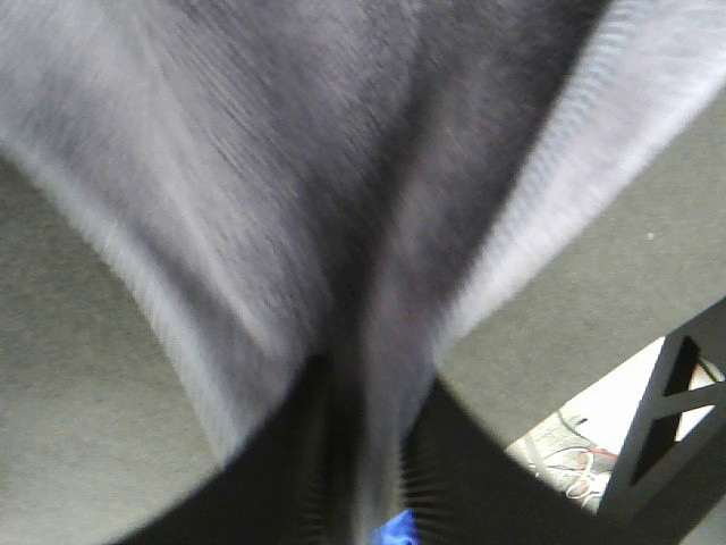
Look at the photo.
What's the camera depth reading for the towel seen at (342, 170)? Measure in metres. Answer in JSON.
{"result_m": 0.126}
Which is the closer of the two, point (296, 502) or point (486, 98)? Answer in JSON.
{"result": "point (296, 502)"}
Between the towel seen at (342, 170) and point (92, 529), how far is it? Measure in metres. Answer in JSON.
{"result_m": 0.202}
